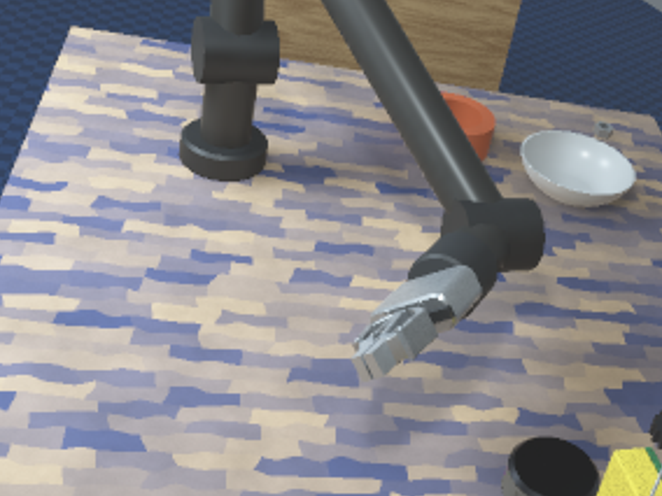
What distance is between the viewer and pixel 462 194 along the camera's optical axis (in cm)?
109.6

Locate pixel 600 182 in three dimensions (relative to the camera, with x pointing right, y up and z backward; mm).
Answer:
(356, 87, -1466)

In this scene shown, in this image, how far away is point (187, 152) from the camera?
134.3 centimetres

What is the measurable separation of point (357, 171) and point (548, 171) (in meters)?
0.262

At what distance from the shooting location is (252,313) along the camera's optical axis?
3.820 feet

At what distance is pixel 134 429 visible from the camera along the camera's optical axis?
101.9 cm

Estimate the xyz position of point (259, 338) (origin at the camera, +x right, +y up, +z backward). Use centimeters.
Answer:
(-6.6, -8.8, -113.4)

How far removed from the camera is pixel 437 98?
3.679ft

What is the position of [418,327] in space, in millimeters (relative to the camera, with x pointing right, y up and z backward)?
(71, -65, -922)

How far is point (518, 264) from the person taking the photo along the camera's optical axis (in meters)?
1.099

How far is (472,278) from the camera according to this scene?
982 millimetres

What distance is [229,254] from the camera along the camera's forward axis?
4.059 ft

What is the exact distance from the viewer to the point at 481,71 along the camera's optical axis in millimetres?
2679
